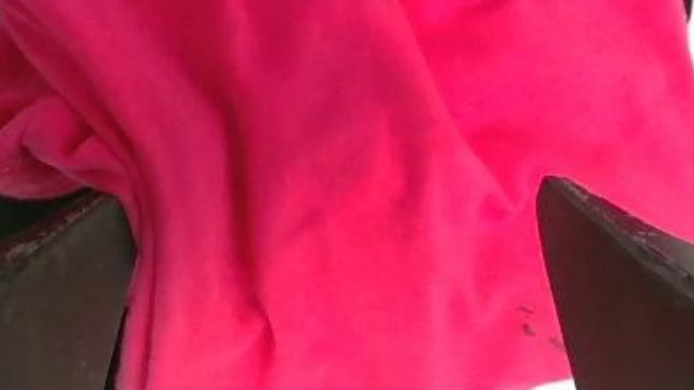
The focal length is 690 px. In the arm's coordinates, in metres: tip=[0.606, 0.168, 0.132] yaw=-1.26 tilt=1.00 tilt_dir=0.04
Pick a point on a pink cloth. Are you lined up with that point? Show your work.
Pink cloth: pixel (325, 78)
Spot straight below the gripper: (301, 191)
Error right in the picture: about 0.006 m
Error up in the picture: about 0.029 m
Picture right, in the arm's axes = (cos(yaw), sin(yaw)) = (cos(-1.26), sin(-1.26)) = (0.306, -0.952)
Picture up, in the arm's axes = (-sin(yaw), cos(yaw)) = (0.952, 0.306)
Move = error right * picture right + error up * picture up = 0.006 * (0.306, -0.952) + 0.029 * (0.952, 0.306) = (0.029, 0.003) m
Goal = tip + move = (0.606, 0.168) + (0.029, 0.003) = (0.635, 0.171) m
Length of the move = sqrt(0.029^2 + 0.003^2) = 0.029 m
Lined up (within 0.02 m)? 0.029 >= 0.02, so no
